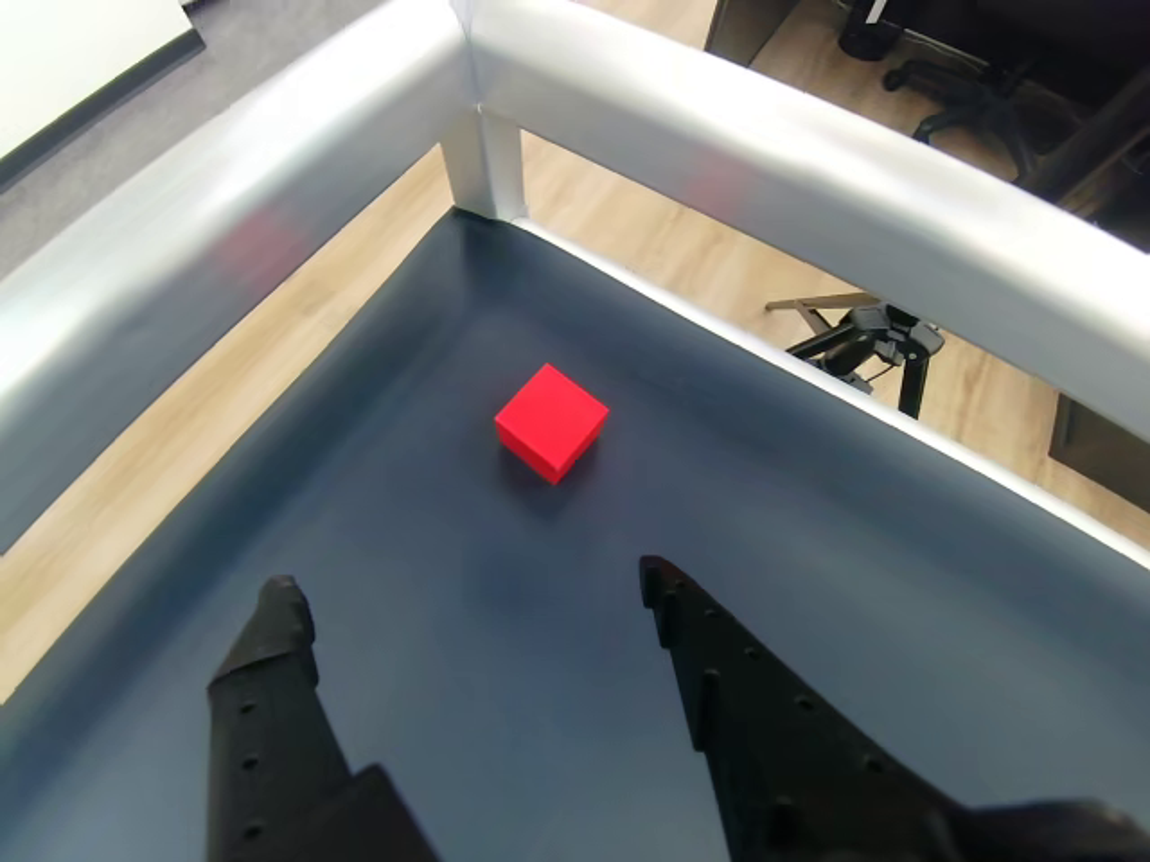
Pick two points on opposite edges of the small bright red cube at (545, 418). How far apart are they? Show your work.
Real size: about 3.2 cm
Edges: (516, 394), (584, 450)
Size in the image = sqrt((584 - 516)^2 + (450 - 394)^2) = 88 px
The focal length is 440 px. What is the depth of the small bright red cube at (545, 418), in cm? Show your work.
Depth = focal length * real size / size in the image = 440 * 3.2 / 88 = 16.0 cm
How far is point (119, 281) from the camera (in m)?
0.10
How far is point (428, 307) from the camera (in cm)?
20.2
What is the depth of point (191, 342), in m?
0.12
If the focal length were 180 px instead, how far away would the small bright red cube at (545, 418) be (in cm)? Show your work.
Depth = focal length * real size / size in the image = 180 * 3.2 / 88 = 6.5 cm
